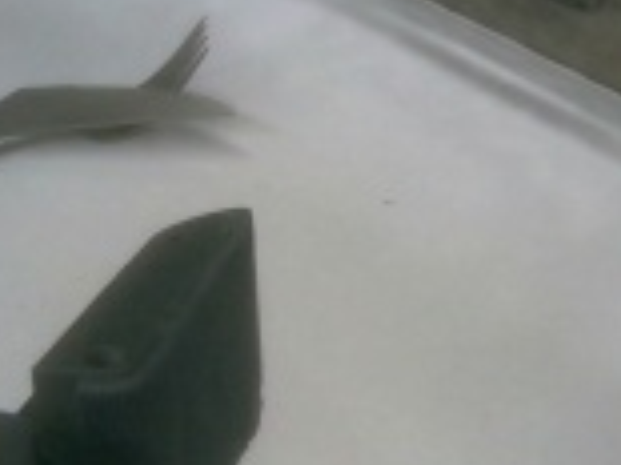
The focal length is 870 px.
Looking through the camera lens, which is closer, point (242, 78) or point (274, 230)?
point (274, 230)

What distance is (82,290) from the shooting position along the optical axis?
0.934 ft

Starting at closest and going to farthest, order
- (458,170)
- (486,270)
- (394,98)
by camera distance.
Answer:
(486,270) < (458,170) < (394,98)

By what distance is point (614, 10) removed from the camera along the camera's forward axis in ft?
0.79

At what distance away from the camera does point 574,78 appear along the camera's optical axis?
280 millimetres

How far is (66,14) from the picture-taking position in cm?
38.1

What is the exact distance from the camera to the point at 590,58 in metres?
0.27

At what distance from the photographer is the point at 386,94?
30.0 centimetres

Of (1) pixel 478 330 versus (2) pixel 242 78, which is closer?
(1) pixel 478 330

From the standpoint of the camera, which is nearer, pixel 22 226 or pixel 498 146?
pixel 498 146

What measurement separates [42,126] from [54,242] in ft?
0.19

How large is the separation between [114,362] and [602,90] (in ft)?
0.78

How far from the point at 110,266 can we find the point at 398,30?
132 millimetres

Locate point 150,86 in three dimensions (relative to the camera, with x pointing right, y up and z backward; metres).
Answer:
(-0.058, 0.055, -0.335)

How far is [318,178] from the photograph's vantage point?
0.28 metres

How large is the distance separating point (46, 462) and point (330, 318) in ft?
0.60

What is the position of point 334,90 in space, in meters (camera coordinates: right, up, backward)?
(0.009, 0.050, -0.308)

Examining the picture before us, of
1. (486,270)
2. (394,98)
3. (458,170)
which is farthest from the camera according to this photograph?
(394,98)

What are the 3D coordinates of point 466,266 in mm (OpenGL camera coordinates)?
(46, -10, -248)

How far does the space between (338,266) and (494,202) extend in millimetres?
51

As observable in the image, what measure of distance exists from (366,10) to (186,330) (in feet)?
0.89

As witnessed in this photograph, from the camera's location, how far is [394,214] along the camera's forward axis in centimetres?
26.7

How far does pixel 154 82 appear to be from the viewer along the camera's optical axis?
336 mm
